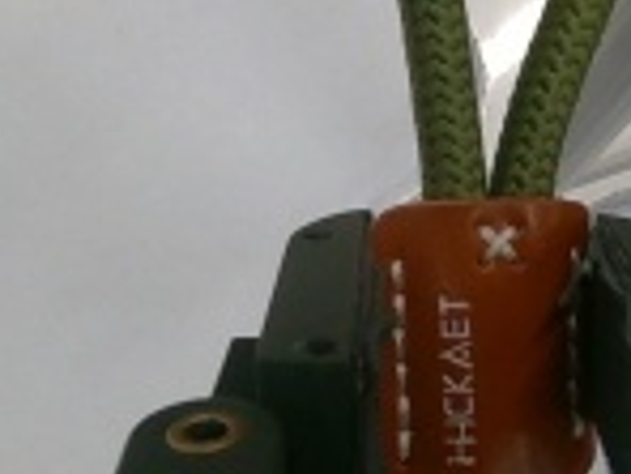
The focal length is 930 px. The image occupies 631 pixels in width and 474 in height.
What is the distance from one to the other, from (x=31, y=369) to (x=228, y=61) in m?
0.125

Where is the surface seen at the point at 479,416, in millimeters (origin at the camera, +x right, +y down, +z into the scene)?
(17, 19, 95)

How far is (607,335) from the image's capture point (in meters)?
0.092

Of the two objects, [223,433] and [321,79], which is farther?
[321,79]

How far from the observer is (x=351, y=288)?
0.090 meters

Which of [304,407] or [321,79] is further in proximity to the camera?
[321,79]

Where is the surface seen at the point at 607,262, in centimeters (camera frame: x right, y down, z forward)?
(3.2, 0.3, 9.7)

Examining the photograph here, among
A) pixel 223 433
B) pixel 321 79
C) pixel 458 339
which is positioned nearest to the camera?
pixel 223 433

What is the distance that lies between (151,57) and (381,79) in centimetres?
8.1

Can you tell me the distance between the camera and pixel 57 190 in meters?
0.319

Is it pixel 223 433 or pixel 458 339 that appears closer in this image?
pixel 223 433

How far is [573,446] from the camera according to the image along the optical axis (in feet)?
0.319

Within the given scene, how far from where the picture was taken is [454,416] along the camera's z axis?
0.312 ft

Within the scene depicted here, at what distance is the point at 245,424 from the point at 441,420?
28 millimetres

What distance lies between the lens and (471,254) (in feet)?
0.318

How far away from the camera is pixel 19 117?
326mm

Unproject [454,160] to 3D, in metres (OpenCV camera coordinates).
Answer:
(0.016, -0.008, 0.103)

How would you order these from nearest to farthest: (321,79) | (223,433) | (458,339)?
1. (223,433)
2. (458,339)
3. (321,79)

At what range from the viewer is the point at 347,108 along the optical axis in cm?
33.9

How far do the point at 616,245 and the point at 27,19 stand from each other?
283 millimetres

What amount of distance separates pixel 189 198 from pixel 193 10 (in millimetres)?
72

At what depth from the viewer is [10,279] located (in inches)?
12.10

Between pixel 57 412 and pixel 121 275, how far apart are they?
0.157ft
